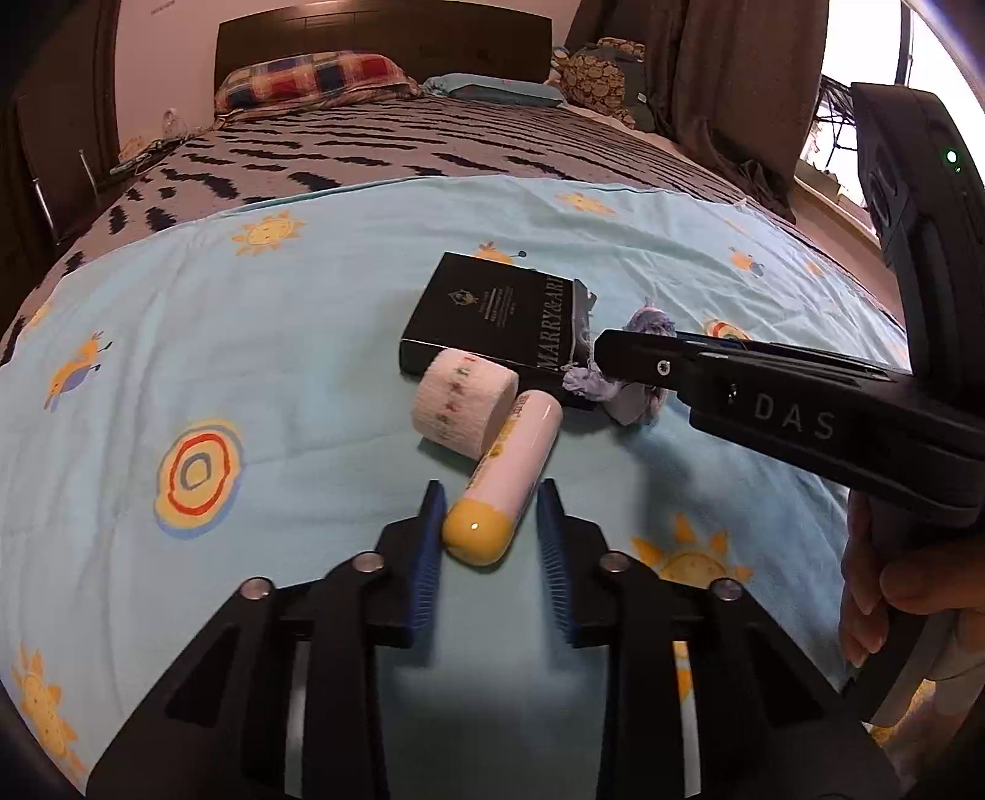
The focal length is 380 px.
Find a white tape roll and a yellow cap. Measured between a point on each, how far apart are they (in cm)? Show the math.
White tape roll: pixel (462, 404), depth ≈ 11.9 cm
Yellow cap: pixel (479, 530), depth ≈ 10.3 cm
Gap in the image plane ≈ 3.6 cm
Depth gap = 11.9 - 10.3 = 1.6 cm
Distance = √(gap in the image plane² + depth gap²) = √(3.6² + 1.6²) = 3.9 cm
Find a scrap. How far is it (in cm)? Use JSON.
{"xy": [634, 394], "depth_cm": 14.1}
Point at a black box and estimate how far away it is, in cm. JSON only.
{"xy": [498, 320], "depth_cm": 16.0}
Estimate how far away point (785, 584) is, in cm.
10.6
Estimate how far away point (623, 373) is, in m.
0.131
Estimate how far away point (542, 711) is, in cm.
8.0
